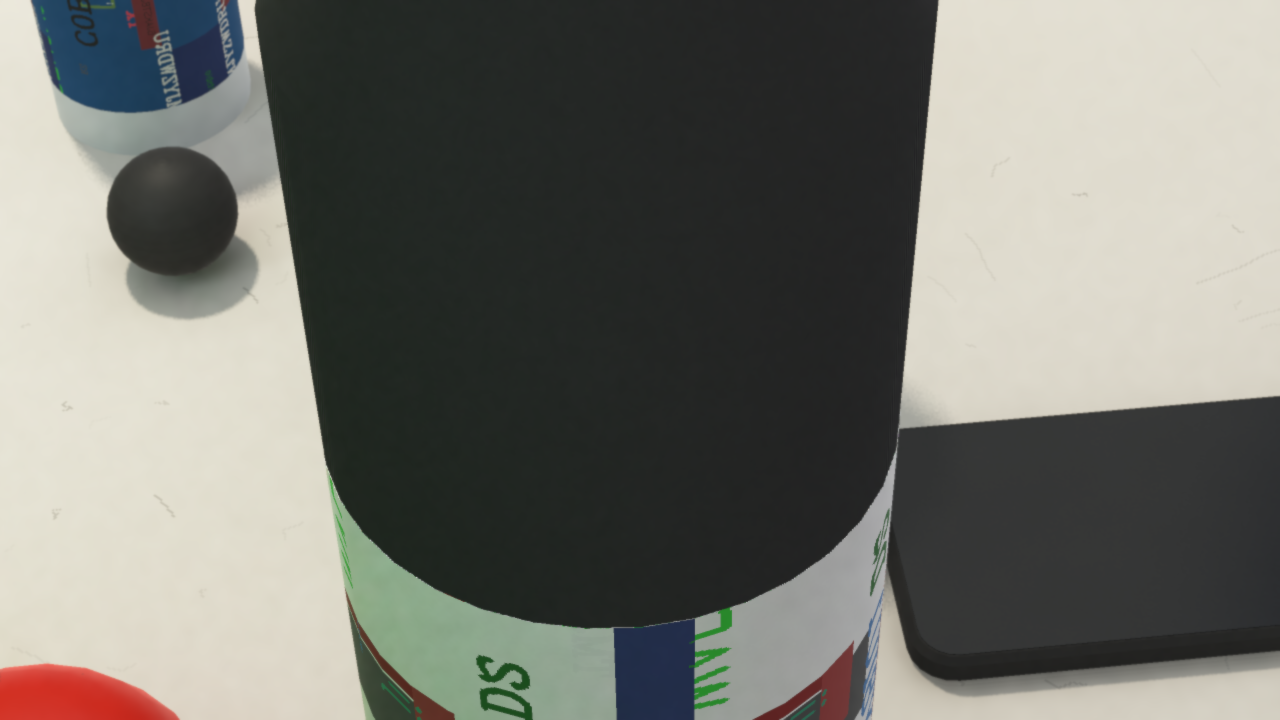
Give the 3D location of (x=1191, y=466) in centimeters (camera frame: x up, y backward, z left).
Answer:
(-2.5, -54.4, -12.8)

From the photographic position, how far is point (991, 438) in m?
0.551

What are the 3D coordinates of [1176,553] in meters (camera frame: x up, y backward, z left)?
(-0.043, -0.525, -0.120)

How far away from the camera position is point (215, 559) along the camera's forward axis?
21.21 inches

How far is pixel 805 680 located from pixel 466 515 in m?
0.067

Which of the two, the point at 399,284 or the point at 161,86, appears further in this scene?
the point at 161,86

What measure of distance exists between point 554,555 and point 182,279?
31.3 centimetres

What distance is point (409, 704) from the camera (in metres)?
0.359

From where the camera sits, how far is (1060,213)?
0.620 metres

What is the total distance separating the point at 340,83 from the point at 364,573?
94 millimetres

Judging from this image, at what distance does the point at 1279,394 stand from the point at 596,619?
11.69 inches

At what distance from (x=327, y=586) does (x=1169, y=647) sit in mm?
188

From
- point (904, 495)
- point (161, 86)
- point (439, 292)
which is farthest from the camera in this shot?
point (161, 86)

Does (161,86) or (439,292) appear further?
(161,86)

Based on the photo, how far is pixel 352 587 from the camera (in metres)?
0.358

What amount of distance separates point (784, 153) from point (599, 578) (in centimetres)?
7.3

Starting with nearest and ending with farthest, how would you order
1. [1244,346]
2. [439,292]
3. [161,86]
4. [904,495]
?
[439,292], [904,495], [1244,346], [161,86]

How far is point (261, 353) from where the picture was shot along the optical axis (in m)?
0.586

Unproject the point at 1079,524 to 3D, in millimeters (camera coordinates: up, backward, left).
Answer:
(-37, -532, -100)

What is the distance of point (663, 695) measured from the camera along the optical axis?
338 mm

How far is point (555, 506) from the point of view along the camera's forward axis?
30.9 centimetres

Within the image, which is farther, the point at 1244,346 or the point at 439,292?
the point at 1244,346

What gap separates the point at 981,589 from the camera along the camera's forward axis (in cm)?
51.9
